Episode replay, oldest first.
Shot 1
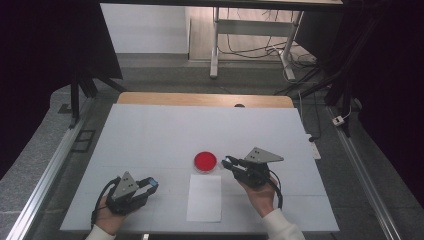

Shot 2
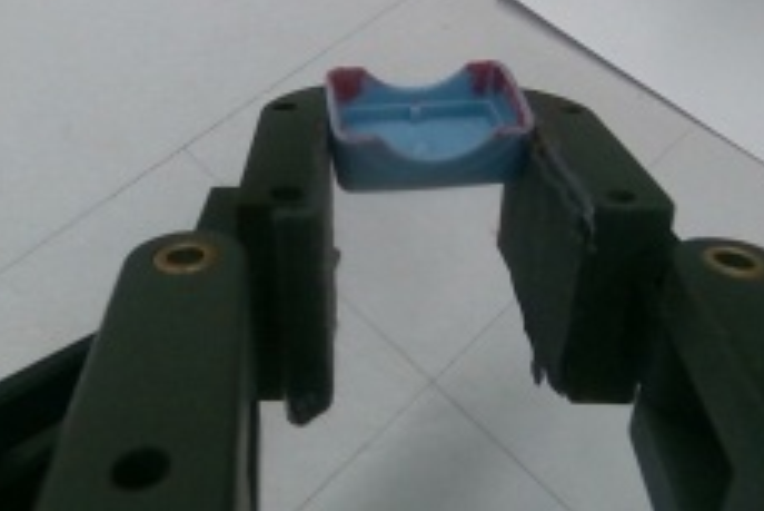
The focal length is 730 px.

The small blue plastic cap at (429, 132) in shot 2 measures 1.3cm across.
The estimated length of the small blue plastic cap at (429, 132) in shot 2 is 2.4cm.
